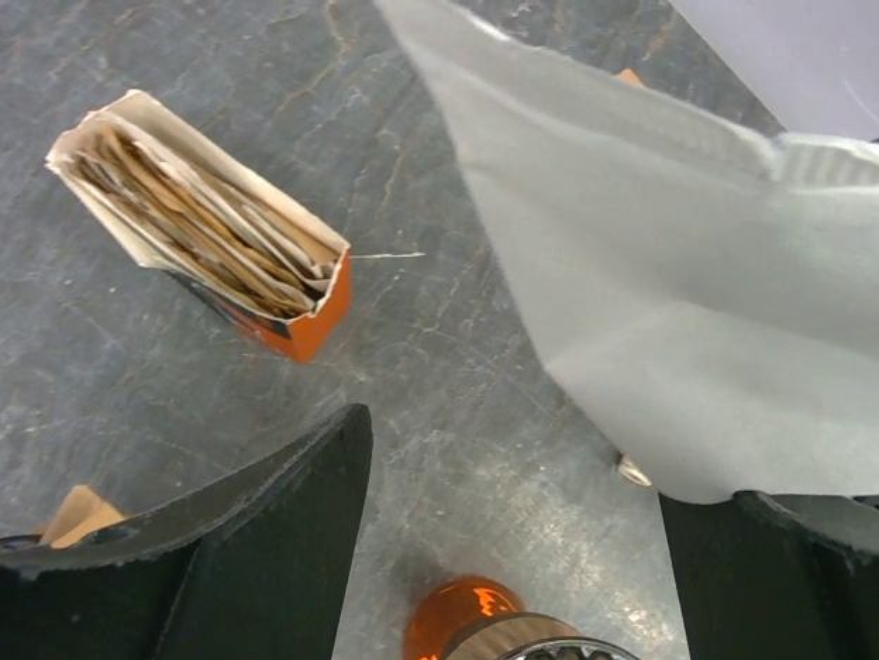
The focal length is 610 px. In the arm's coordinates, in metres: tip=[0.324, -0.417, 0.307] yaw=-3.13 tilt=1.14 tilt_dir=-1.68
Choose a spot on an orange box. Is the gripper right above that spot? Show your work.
Orange box: at (293, 337)
Where the gripper would land: (407, 467)
Error right in the picture ≈ -0.071 m
Error up in the picture ≈ 0.064 m
Picture right, in the arm's axes = (cos(yaw), sin(yaw)) = (cos(-3.13), sin(-3.13)) = (-1.000, -0.012)
Picture up, in the arm's axes = (-sin(yaw), cos(yaw)) = (0.012, -1.000)
Move = error right × picture right + error up × picture up = -0.071 × (-1.000, -0.012) + 0.064 × (0.012, -1.000) = (0.072, -0.063) m
New position = tip + move = (0.324, -0.417) + (0.072, -0.063) = (0.396, -0.480) m
Length of the move = √(0.072² + (-0.063)²) = 0.096 m
Lined up (within 0.02 m)? 0.096 ≥ 0.02, so no
